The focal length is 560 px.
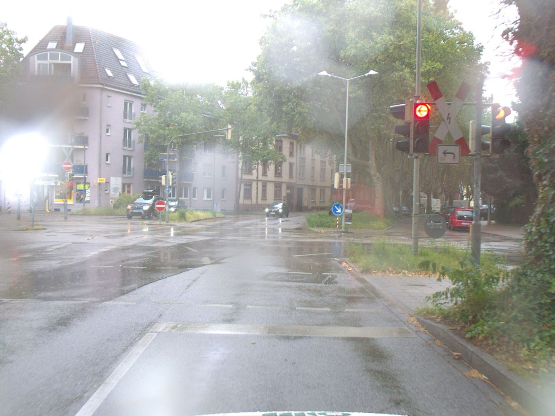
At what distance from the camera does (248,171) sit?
77.9m

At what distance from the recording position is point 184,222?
122ft

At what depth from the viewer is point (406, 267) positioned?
12192 mm

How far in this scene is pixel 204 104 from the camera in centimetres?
5534

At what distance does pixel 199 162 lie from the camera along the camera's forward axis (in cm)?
6895

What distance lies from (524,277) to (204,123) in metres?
54.3

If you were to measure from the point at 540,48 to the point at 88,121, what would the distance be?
2140 inches

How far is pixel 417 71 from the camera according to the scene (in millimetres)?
9816

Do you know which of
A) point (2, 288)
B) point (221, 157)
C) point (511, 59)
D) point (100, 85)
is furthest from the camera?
point (221, 157)

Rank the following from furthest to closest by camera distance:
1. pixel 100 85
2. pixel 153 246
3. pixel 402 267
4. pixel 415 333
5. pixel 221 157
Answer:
pixel 221 157, pixel 100 85, pixel 153 246, pixel 402 267, pixel 415 333

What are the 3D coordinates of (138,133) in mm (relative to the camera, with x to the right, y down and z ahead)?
(-14198, -7305, 57239)

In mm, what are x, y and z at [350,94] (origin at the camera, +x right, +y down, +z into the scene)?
(4540, -6758, 34785)

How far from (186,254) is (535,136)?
27958mm

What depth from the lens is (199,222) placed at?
3706 cm

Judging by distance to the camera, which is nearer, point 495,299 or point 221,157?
point 495,299

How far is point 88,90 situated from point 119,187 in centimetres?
968

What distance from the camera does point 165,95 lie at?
58.8m

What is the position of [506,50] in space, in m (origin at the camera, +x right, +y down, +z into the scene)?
(2.63, -1.72, 6.40)

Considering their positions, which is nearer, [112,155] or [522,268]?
[522,268]

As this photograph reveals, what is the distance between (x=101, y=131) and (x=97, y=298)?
165 feet

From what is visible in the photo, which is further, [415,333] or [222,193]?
[222,193]

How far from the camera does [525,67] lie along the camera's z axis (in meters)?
6.03

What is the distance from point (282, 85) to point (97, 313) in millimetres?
30379
